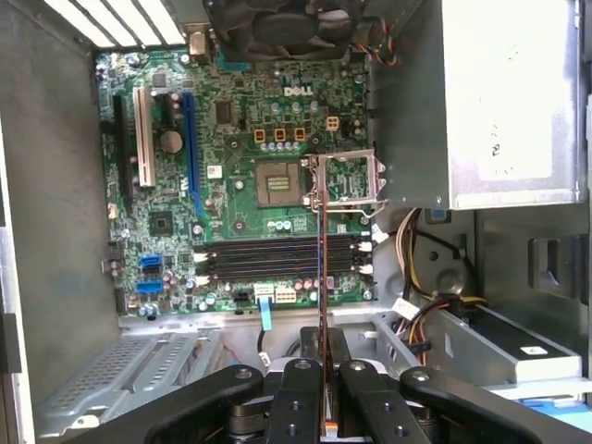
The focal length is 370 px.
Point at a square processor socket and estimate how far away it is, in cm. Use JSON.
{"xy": [276, 178], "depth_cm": 33.9}
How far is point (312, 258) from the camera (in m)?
0.340
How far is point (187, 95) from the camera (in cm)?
32.1
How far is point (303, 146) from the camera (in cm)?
33.8
